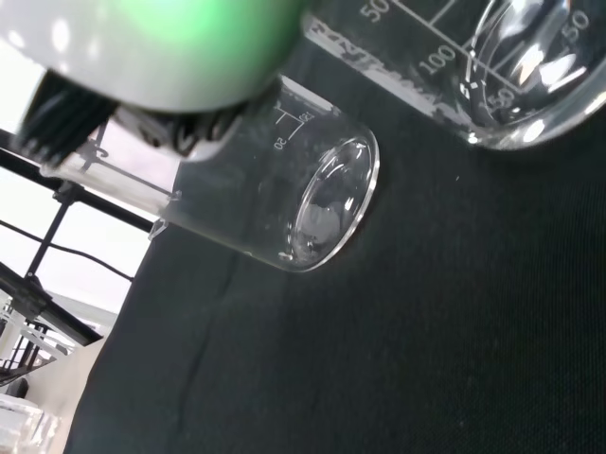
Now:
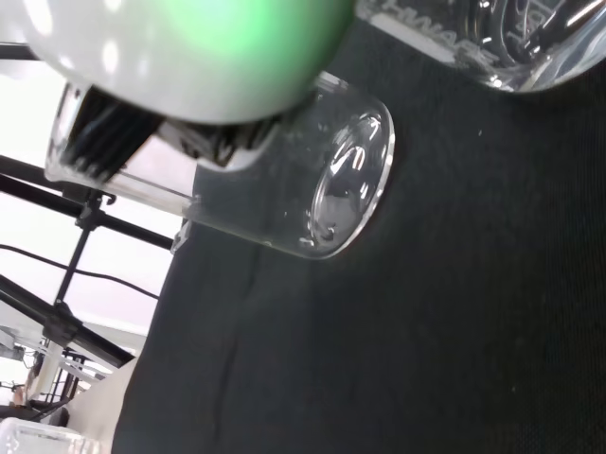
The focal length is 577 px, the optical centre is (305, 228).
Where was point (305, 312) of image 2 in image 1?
[277, 321]
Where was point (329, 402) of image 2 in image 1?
[291, 411]
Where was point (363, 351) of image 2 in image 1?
[328, 367]
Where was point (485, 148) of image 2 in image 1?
[460, 193]
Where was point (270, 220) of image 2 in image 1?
[252, 230]
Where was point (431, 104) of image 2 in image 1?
[415, 140]
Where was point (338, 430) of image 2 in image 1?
[297, 439]
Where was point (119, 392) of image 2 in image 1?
[83, 370]
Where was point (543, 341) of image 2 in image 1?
[491, 383]
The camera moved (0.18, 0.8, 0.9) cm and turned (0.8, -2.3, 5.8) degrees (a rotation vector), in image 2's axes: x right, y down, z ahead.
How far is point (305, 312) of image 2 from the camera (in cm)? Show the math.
Same point in image 1: (277, 321)
Lens distortion: small
Corrected for the turn = (277, 321) rotated by (-0.8, 2.3, -5.8) degrees = (310, 330)
Disparity in y = 330 - 312 = 18 px
Pixels from centre = 330 - 228 = 102 px
Depth = (focal length * move down - pixels from centre * move ahead) / disparity = (577 * 0.8 - 102 * 0.9) / 18 = (461.6 - 91.8) / 18 = 369.8 / 18 = 20.5 cm
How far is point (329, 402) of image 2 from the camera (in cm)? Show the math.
Same point in image 1: (291, 411)
Lens distortion: small
Corrected for the turn = (291, 411) rotated by (-0.8, 2.3, -5.8) degrees = (333, 419)
Disparity in y = 419 - 402 = 17 px
Pixels from centre = 419 - 228 = 191 px
Depth = (focal length * move down - pixels from centre * move ahead) / disparity = (577 * 0.8 - 191 * 0.9) / 17 = (461.6 - 171.9) / 17 = 289.7 / 17 = 17.0 cm
